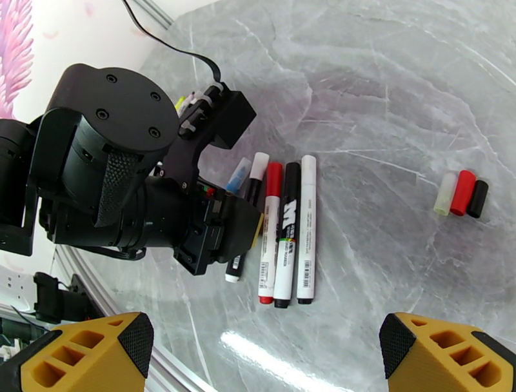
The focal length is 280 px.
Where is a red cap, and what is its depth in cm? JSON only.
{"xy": [275, 169], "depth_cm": 28.8}
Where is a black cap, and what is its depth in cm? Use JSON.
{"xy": [475, 207], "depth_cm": 17.8}
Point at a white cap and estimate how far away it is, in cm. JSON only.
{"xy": [260, 162], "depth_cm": 30.6}
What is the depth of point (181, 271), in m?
0.325
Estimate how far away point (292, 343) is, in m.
0.232
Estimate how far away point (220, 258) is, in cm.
22.9
